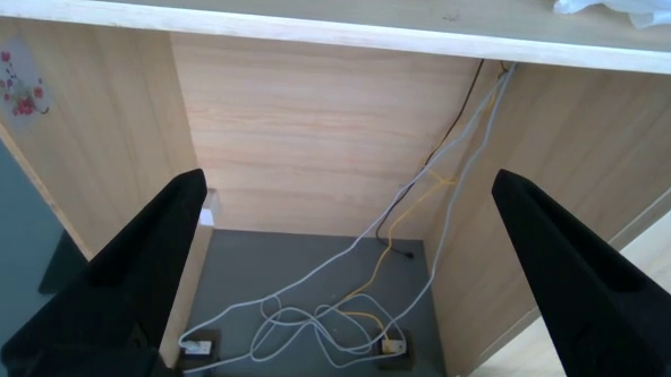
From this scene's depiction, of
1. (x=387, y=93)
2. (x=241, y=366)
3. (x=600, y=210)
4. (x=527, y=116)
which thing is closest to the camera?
(x=600, y=210)

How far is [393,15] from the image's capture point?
310mm

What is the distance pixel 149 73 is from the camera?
0.760 meters

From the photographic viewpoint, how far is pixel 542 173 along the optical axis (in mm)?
764

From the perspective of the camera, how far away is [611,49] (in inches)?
11.09

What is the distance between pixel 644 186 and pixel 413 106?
0.534 metres

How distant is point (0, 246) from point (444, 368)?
1400 millimetres

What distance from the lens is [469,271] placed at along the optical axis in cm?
102.8

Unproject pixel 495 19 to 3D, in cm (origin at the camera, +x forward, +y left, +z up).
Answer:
(32.7, -13.4, 14.1)

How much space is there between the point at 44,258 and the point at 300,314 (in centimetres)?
79.8

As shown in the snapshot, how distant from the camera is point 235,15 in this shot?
0.265 meters

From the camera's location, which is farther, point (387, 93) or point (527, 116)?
point (387, 93)

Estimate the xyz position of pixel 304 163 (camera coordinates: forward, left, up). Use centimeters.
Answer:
(112.7, 9.0, 7.2)

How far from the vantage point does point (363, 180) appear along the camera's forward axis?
117.7 cm

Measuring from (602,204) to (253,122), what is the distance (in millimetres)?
779

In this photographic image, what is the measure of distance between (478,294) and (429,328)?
29.2 cm

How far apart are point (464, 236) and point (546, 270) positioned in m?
1.030

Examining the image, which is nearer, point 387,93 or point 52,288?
point 387,93

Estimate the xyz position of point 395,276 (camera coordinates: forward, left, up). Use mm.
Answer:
(1291, -201, -298)

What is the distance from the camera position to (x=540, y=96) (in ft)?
2.573

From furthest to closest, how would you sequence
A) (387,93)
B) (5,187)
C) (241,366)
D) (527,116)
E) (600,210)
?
(5,187), (241,366), (387,93), (527,116), (600,210)

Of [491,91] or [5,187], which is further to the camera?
[5,187]

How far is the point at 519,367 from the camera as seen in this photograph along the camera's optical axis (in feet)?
3.081
